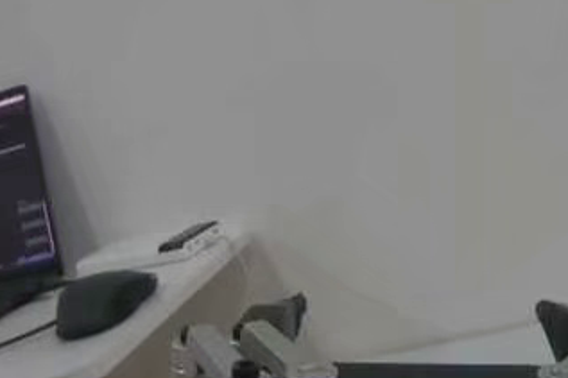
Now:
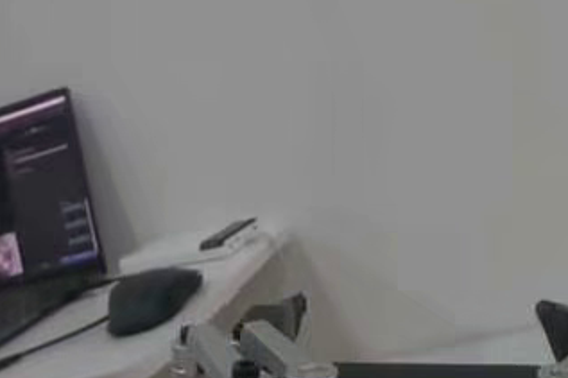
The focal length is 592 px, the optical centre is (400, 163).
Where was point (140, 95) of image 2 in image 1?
[101, 95]
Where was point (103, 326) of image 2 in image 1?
[52, 330]
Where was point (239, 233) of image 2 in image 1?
[198, 236]
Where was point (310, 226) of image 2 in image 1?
[272, 230]
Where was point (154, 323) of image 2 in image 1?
[105, 326]
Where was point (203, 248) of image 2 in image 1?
[162, 250]
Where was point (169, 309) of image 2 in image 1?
[120, 312]
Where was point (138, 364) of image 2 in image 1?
[87, 368]
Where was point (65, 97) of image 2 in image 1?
[24, 95]
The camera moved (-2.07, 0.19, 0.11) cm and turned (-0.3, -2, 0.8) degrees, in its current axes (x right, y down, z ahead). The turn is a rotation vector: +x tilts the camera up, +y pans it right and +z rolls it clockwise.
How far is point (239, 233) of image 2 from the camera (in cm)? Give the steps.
In image 1: (198, 236)
Lens distortion: small
With the camera's turn undone = (198, 236) rotated by (0.3, 2, -0.8) degrees = (222, 235)
Shift in x = 222 − 239 = -17 px
Pixels from centre = 222 − 400 = -178 px
Depth = (focal length × move right − pixels from centre × move ahead) ÷ shift = (592 × (-2.07) − (-178) × 0.11) ÷ (-17) = (-1225.44 − (-19.58)) ÷ (-17) = -1205.86 ÷ (-17) = 70.9 cm
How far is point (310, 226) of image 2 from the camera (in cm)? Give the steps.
In image 1: (272, 230)
Lens distortion: small
With the camera's turn undone = (272, 230) rotated by (0.3, 2, -0.8) degrees = (294, 228)
Shift in x = 294 − 310 = -16 px
Pixels from centre = 294 − 400 = -106 px
Depth = (focal length × move right − pixels from centre × move ahead) ÷ shift = (592 × (-2.07) − (-106) × 0.11) ÷ (-16) = (-1225.44 − (-11.66)) ÷ (-16) = -1213.78 ÷ (-16) = 75.9 cm
